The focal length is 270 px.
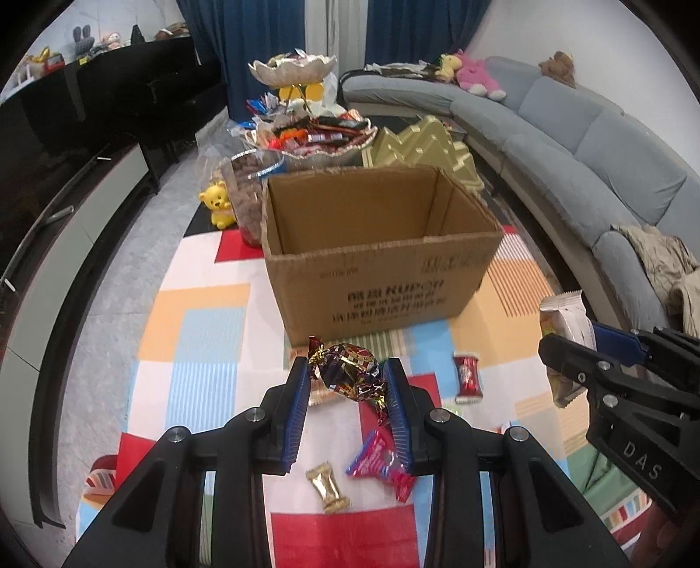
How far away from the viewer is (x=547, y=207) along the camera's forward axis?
0.856 m

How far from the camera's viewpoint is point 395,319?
0.314 metres

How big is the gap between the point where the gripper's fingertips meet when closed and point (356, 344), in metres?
0.202

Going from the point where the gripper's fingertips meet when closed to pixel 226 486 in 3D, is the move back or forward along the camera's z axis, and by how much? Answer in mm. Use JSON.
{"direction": "back", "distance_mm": 82}

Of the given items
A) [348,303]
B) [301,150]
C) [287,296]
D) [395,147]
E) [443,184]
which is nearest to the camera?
[287,296]

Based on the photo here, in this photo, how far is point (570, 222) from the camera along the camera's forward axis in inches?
27.44

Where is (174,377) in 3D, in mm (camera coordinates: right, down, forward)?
(-229, 107, 294)

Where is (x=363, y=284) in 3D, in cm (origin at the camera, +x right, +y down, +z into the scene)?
(1.5, -1.1, 24.7)

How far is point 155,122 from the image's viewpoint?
3.765 ft

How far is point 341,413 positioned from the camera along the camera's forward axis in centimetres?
28.1

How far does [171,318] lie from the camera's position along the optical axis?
0.347m

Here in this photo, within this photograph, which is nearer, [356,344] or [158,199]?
[356,344]

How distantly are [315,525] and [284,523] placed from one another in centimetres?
3.3

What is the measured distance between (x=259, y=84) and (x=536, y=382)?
2716 mm

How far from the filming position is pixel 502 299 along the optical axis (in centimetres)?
37.6

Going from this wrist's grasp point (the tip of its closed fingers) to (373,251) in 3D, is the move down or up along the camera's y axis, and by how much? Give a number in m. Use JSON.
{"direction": "up", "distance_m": 0.071}

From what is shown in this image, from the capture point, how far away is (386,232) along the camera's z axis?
1.285 ft

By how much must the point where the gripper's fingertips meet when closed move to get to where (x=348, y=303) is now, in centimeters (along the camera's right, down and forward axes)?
(0.2, -2.9, 13.4)

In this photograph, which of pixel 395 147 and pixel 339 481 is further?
pixel 395 147

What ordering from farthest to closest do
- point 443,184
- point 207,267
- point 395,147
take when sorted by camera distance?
point 207,267, point 395,147, point 443,184

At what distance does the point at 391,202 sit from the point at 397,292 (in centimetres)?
15.0

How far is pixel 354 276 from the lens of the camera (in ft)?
0.771

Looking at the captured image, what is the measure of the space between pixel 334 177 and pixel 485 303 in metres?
0.282

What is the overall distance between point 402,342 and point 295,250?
197 millimetres

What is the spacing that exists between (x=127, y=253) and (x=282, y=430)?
1475 millimetres

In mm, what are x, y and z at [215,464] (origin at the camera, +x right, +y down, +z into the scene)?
(-41, 52, 65)

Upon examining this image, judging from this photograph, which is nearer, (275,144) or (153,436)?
(153,436)
